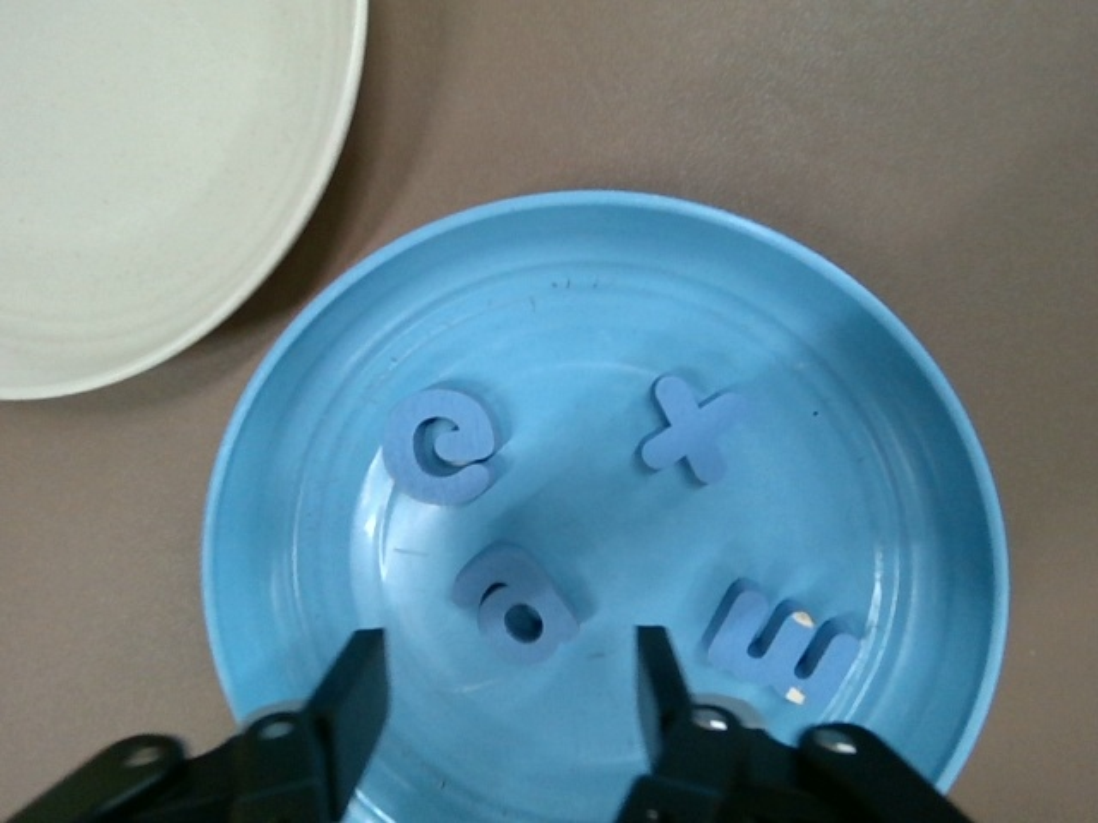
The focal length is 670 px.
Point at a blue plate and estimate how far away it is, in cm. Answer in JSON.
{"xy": [892, 412], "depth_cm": 16.2}
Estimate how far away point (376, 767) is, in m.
0.196
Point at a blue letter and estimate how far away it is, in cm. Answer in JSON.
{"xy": [513, 600], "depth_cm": 18.6}
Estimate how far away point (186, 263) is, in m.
0.185
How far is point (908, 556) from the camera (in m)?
0.170
